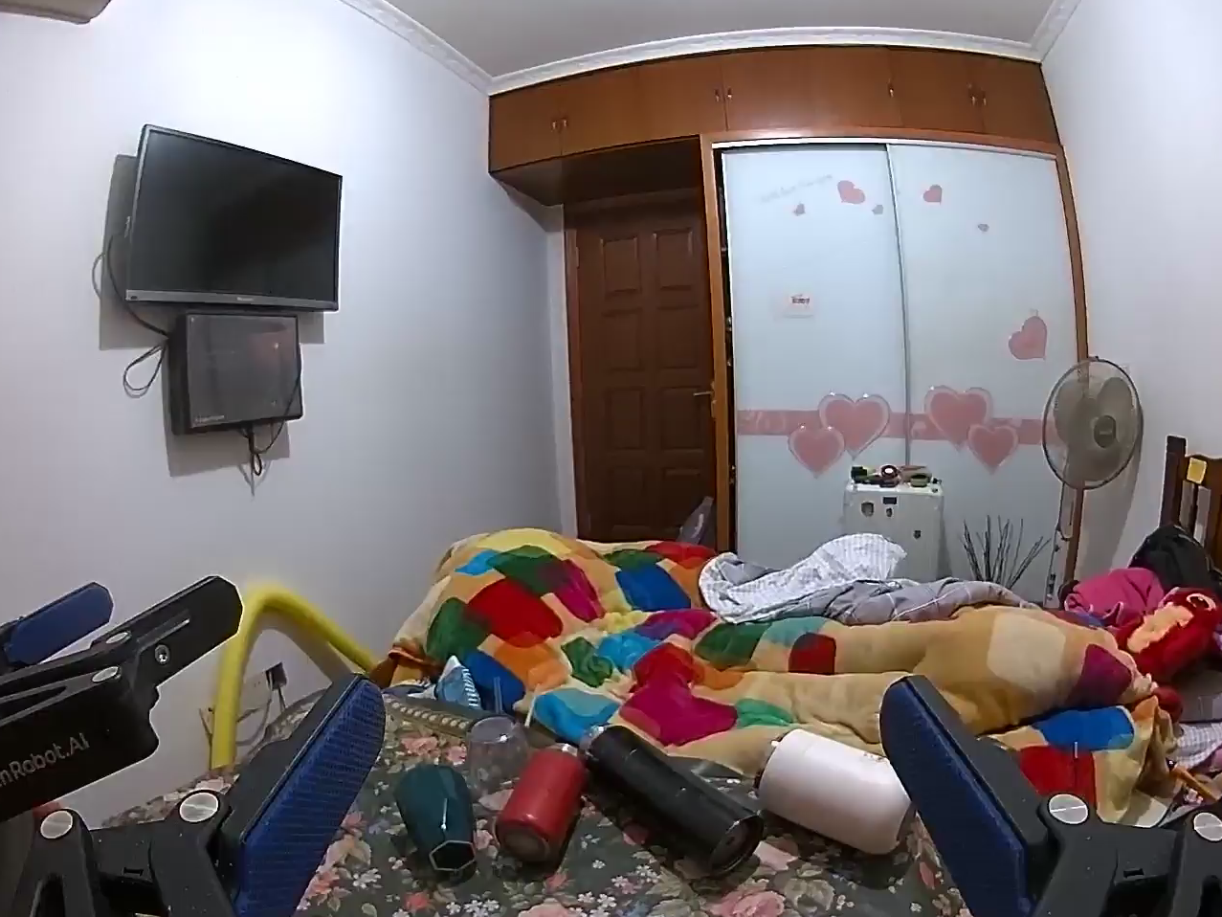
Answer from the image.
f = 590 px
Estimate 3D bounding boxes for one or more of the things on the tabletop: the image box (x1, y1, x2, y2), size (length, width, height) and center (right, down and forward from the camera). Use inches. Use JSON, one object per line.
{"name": "red bottle", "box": [495, 744, 587, 863], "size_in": [4.4, 2.2, 2.3], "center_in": [-2.3, 12.5, 18.6]}

